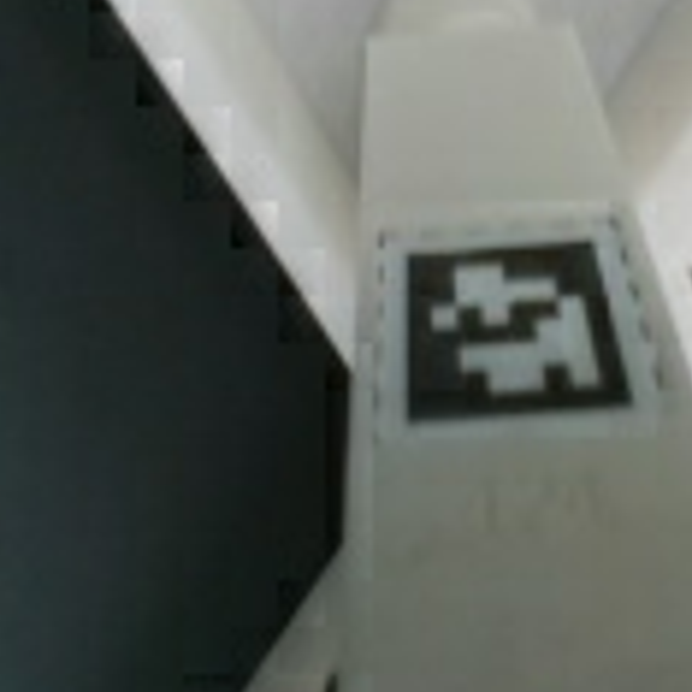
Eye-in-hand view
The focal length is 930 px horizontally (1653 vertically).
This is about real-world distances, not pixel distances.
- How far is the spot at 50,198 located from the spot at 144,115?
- 19 mm.
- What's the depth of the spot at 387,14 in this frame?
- 160 mm.
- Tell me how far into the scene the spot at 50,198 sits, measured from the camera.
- 175 mm.
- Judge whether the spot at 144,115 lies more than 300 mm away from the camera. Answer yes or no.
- No.
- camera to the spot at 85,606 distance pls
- 197 mm.
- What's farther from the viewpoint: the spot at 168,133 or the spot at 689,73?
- The spot at 168,133.
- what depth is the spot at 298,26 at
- 163 mm.
